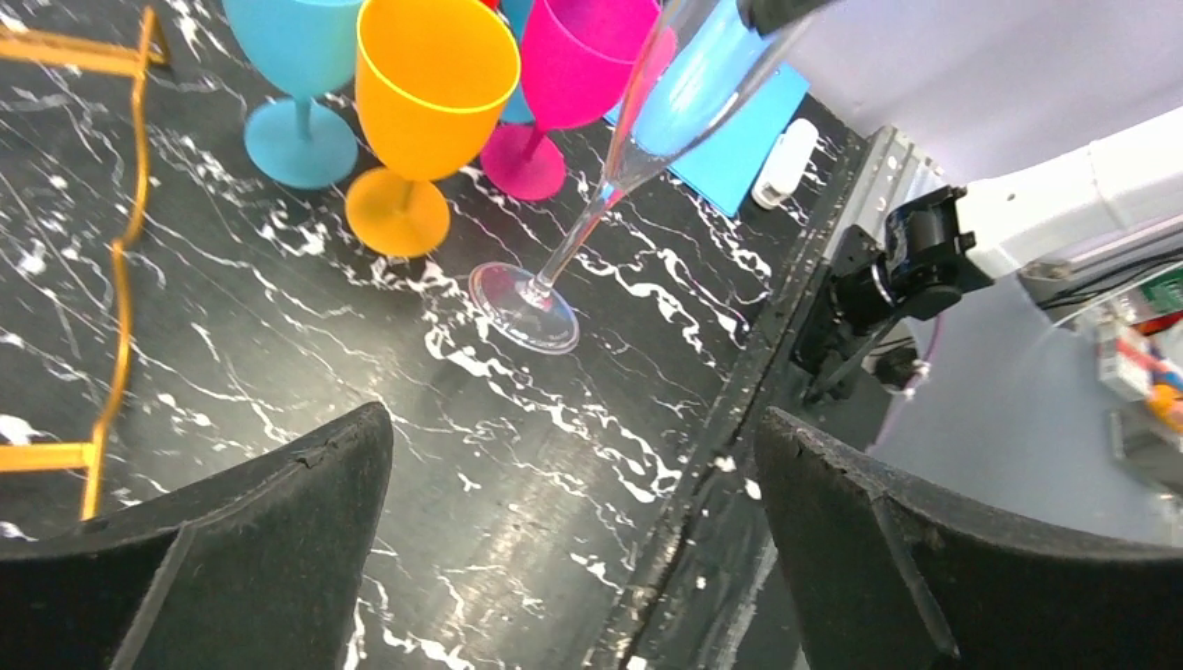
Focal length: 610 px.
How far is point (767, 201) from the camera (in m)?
0.597
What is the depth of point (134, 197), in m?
0.378
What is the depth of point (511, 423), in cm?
42.7
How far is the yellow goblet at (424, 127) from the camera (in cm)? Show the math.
Real size ≈ 6.9 cm
Opposite edges: (361, 123), (492, 132)
Apparent size = √((492 − 361)² + (132 − 123)²) = 131 px
Depth = focal length × real size / apparent size = 610 × 6.9 / 131 = 32.1 cm
